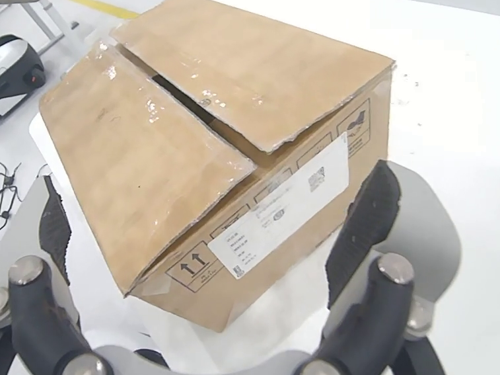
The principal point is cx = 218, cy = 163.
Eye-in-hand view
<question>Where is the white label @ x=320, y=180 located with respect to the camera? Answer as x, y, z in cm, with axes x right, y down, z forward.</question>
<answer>(8.6, 1.3, 25.1)</answer>
